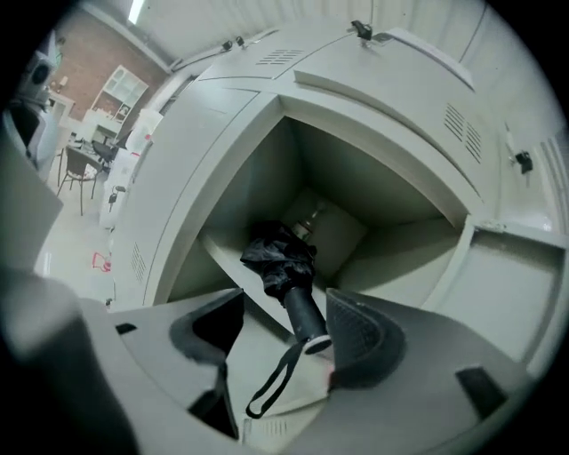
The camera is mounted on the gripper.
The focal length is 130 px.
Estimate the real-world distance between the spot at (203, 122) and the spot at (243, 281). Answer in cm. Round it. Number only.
23
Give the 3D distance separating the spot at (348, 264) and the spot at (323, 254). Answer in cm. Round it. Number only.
9
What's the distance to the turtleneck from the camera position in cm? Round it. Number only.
turtleneck not visible
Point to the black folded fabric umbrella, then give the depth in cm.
(283, 267), 16 centimetres
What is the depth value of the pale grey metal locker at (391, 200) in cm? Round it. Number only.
20
